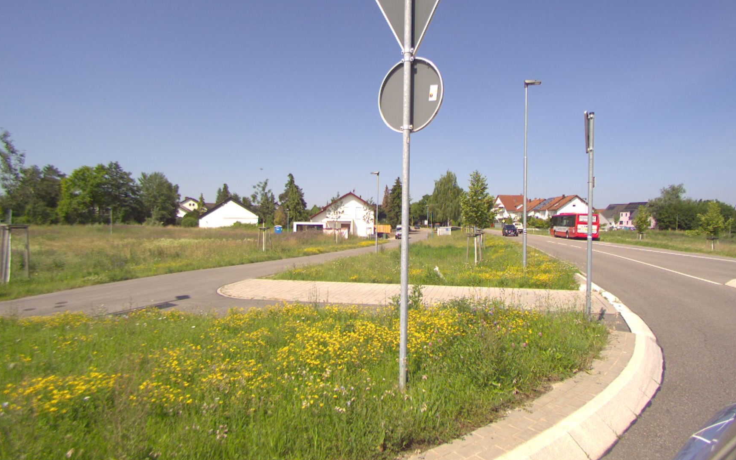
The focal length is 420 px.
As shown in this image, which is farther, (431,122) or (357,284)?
(357,284)

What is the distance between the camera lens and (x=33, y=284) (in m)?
11.6

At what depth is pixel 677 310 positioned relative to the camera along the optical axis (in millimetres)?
8367

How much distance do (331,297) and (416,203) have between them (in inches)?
268

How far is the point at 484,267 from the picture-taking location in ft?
46.1

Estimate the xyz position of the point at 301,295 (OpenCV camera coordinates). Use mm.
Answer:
(-1581, 1510, 10083)

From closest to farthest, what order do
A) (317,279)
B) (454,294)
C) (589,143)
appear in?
(589,143) → (454,294) → (317,279)

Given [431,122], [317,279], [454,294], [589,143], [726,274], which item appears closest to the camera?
[431,122]

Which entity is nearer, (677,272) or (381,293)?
(381,293)

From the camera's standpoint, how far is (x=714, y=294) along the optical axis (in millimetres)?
10465

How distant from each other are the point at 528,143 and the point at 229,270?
11666mm

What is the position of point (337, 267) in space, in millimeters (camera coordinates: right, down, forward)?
(-1138, 1333, 15612)

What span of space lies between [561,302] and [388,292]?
395 centimetres

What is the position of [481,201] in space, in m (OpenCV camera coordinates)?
(5.49, -1.32, 20.44)

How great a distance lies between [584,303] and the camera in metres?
8.82

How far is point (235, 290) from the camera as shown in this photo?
434 inches

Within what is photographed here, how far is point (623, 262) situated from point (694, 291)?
9083 mm

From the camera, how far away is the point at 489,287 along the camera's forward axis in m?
11.2

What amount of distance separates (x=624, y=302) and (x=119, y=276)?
46.6 feet

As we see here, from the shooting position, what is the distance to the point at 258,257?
22.0 metres

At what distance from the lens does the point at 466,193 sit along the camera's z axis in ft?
65.9

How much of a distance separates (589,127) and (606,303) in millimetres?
4360

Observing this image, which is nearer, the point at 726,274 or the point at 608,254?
the point at 726,274
